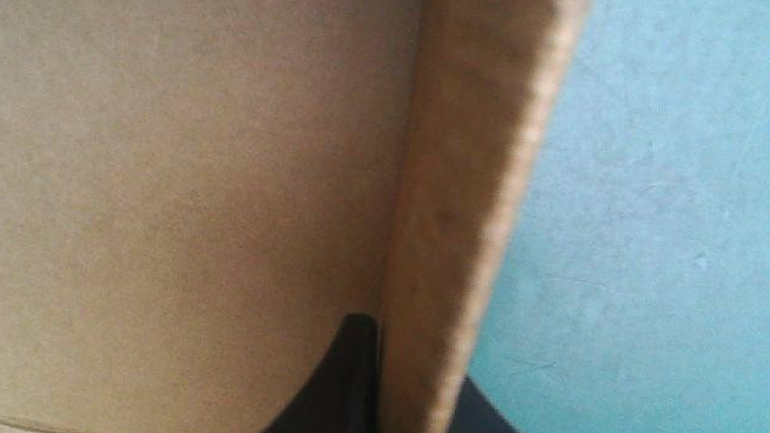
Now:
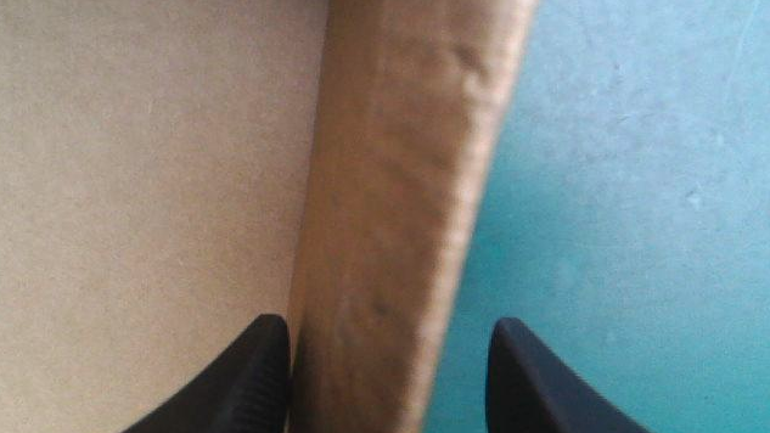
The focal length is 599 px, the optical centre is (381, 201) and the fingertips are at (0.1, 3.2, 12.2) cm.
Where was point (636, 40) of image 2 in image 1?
[668, 125]
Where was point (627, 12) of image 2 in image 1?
[663, 102]
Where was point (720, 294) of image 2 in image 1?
[715, 346]
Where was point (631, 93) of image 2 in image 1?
[660, 166]
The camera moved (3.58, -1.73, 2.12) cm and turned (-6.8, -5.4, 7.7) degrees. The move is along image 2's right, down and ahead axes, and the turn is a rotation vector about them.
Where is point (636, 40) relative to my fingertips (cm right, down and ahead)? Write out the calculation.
Match in image 1: (668, 125)
Lens distortion: small
Without the rotation = (668, 125) rotated by (6.8, 5.4, -7.7) degrees = (731, 0)
Disparity in x = 731 − 636 = 95 px
Pixels from centre = 731 − 381 = 350 px
Depth = (focal length × move right − pixels from centre × move ahead) / disparity = (599 × 3.58 − 350 × 2.12) / 95 = (2144.42 − 742) / 95 = 1402.42 / 95 = 14.8 cm
Right of the camera = (x − centre x) × depth / focal length = (636 − 381) × 14.8 / 599 = 6.3 cm
Down from the camera = (y − centre y) × depth / focal length = (40 − 201) × 14.8 / 599 = -4.0 cm
Offset = (right, down, depth) − fingertips = (6.3, -4.0, 14.8) − (0.1, 3.2, 12.2) = (6.2, -7.2, 2.6) cm
Between the fingers? no
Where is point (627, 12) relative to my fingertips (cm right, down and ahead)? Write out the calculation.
Match in image 1: (663, 102)
Lens distortion: small
Without the rotation = (663, 102) rotated by (6.8, 5.4, -7.7) degrees = (723, -24)
Disparity in x = 723 − 627 = 96 px
Pixels from centre = 723 − 381 = 342 px
Depth = (focal length × move right − pixels from centre × move ahead) / disparity = (599 × 3.58 − 342 × 2.12) / 96 = (2144.42 − 725.04) / 96 = 1419.38 / 96 = 14.8 cm
Right of the camera = (x − centre x) × depth / focal length = (627 − 381) × 14.8 / 599 = 6.1 cm
Down from the camera = (y − centre y) × depth / focal length = (12 − 201) × 14.8 / 599 = -4.7 cm
Offset = (right, down, depth) − fingertips = (6.1, -4.7, 14.8) − (0.1, 3.2, 12.2) = (6.0, -7.9, 2.6) cm
Between the fingers? no
